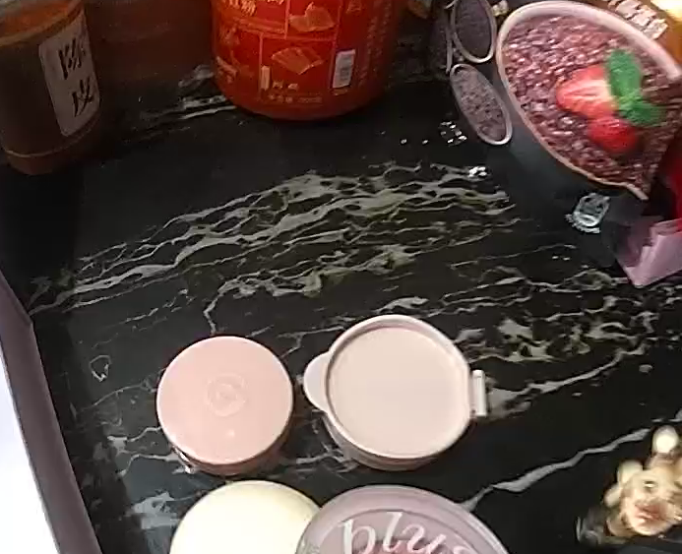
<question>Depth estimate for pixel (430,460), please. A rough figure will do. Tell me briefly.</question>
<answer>I'd estimate 23 cm.</answer>
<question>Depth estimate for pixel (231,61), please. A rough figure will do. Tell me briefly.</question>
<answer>I'd estimate 30 cm.</answer>
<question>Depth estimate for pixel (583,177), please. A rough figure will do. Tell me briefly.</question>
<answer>I'd estimate 27 cm.</answer>
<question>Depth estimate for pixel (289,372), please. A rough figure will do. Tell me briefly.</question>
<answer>I'd estimate 25 cm.</answer>
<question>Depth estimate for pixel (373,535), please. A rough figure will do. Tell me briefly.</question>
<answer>I'd estimate 11 cm.</answer>
